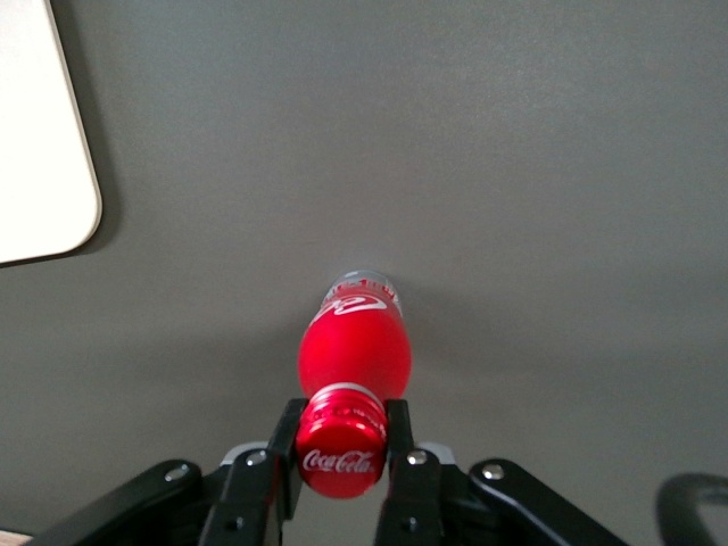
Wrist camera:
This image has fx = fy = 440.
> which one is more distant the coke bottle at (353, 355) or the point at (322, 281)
The point at (322, 281) is deeper.
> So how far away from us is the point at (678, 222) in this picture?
It's 29.6 cm away.
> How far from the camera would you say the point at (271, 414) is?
Looks like 32.0 cm.
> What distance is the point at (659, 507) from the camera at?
About 33.0 cm from the camera.
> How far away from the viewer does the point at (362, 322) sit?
Roughly 17.9 cm.
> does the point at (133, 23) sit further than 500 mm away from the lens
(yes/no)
No.
